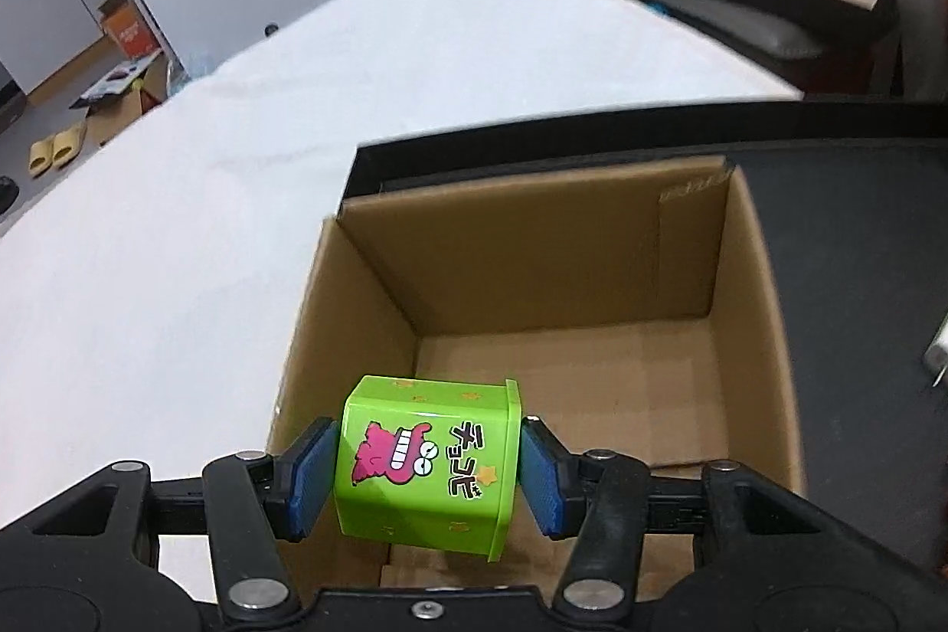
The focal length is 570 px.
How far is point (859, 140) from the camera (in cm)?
26.7
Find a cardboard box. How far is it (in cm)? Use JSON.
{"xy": [622, 293], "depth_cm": 22.9}
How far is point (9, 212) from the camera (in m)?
1.56
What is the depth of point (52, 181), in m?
1.55
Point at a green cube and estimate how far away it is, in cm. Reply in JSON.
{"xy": [426, 473], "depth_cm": 12.6}
